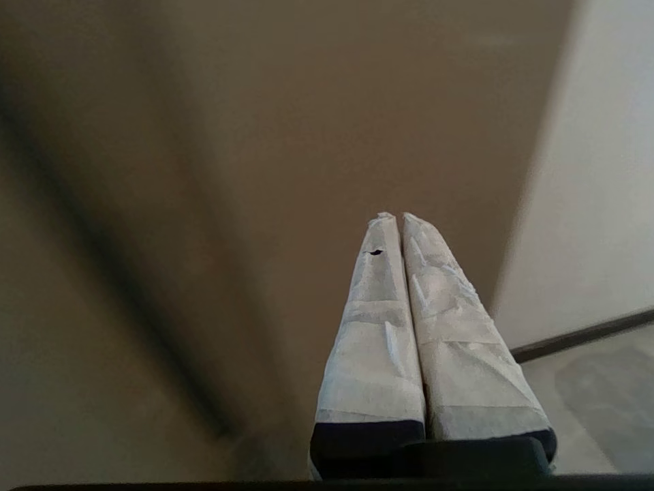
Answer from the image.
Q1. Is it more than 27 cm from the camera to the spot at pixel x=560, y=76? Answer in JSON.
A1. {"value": true}

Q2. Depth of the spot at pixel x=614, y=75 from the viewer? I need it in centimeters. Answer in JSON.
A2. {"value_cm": 43.3}

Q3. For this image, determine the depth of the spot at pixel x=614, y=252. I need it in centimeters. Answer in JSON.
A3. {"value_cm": 64.9}

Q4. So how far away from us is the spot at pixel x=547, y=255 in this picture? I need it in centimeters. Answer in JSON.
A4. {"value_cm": 61.7}

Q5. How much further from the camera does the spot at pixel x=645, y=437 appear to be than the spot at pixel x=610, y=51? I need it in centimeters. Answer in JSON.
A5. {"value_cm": 26.6}

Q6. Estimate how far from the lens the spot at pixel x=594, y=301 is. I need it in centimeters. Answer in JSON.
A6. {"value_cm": 74.2}

